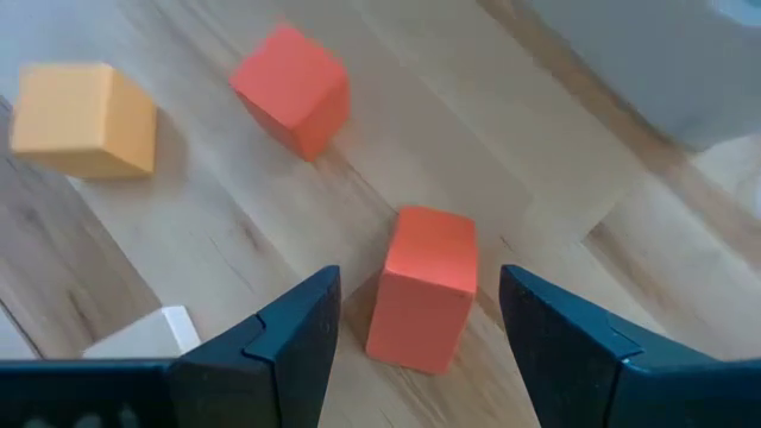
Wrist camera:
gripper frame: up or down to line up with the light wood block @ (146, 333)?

In the gripper's frame, the vertical direction toward the light wood block @ (146, 333) is down.

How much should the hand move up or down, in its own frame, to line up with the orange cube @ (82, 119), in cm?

The up/down move of the end effector in its own frame that lines it up with the orange cube @ (82, 119) is 4.1 centimeters up.

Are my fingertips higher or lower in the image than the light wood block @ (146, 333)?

In the image, the fingertips appear higher than the light wood block @ (146, 333).

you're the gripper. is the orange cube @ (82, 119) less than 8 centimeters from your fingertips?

no

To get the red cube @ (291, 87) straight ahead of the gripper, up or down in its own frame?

In the gripper frame, the vertical direction toward the red cube @ (291, 87) is up.

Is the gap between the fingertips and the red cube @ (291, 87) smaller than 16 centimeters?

yes

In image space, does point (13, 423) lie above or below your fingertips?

In the image, point (13, 423) is below the fingertips.

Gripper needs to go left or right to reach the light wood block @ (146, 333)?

Relative to the end effector, the light wood block @ (146, 333) falls on the left.

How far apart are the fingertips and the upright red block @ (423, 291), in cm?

Measured from the fingertips, the upright red block @ (423, 291) is 1.2 centimeters away.

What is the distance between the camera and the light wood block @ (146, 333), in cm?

Measured from the camera, the light wood block @ (146, 333) is 12.7 centimeters away.

